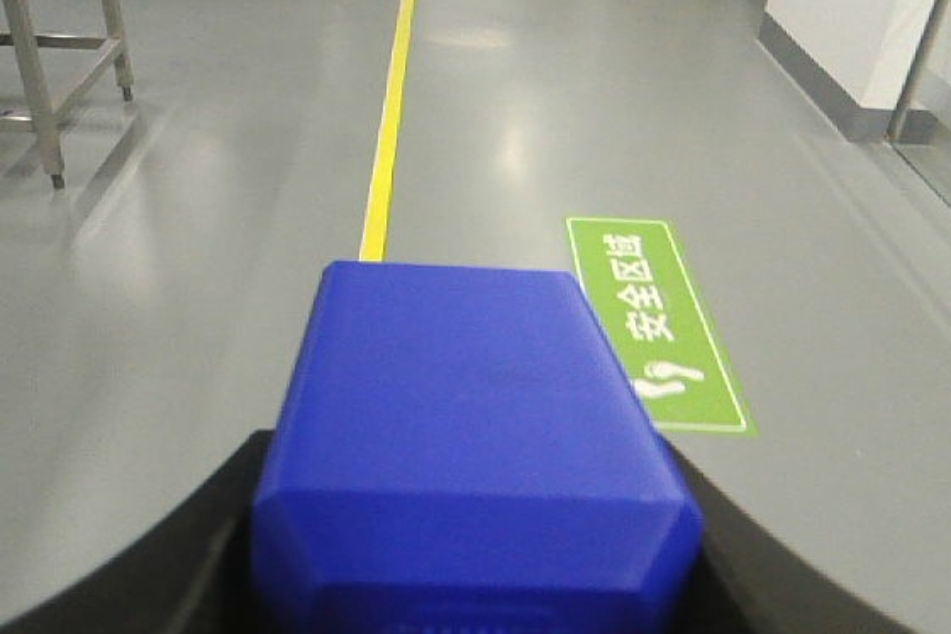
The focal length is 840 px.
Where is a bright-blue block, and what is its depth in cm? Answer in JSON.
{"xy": [473, 509], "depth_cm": 8.6}
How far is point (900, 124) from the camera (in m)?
2.61
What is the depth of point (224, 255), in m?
1.95
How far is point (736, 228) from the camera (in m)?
2.20
